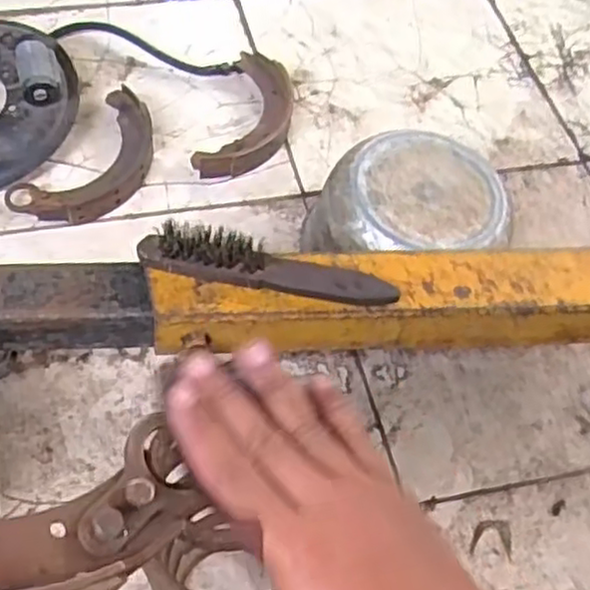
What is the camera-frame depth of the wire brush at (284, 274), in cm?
65.1
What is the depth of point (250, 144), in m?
0.96
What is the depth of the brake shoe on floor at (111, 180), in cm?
92.6
